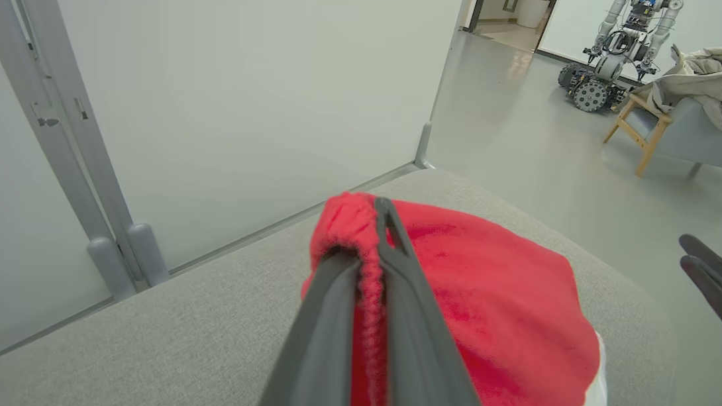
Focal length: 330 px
distance from camera to the spot at pixel column 639, row 357 - 41 cm
the wooden chair at column 711, row 129 distance to camera - 140 cm
the spot at pixel column 265, row 153 vs the spot at pixel column 386, row 144 farther - The spot at pixel column 386, row 144
the spot at pixel column 520, row 36 depth from viewpoint - 427 cm
camera proximity the spot at pixel column 600, row 185 vs the spot at pixel column 257, row 339 - The spot at pixel column 257, row 339
lens-to-spot at pixel column 345, row 156 distance - 97 cm
